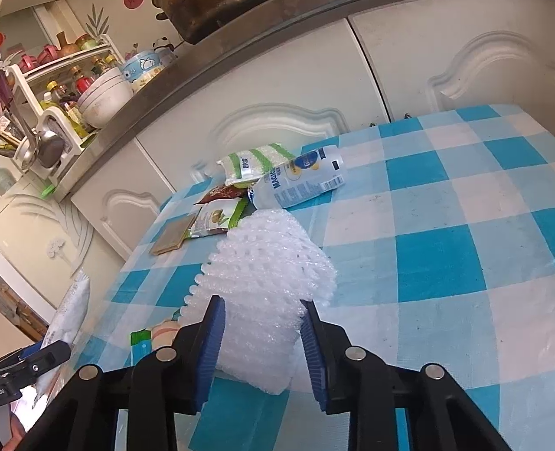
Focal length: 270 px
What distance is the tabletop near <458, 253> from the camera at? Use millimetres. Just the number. 143
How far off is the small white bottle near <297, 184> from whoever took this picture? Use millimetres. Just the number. 241
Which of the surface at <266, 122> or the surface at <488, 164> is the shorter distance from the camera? surface at <488, 164>
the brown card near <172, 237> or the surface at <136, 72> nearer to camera brown card near <172, 237>
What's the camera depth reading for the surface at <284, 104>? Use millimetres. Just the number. 351
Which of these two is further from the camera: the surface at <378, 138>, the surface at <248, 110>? surface at <248, 110>
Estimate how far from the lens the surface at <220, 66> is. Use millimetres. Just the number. 318
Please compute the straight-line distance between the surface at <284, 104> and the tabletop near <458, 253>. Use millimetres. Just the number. 299
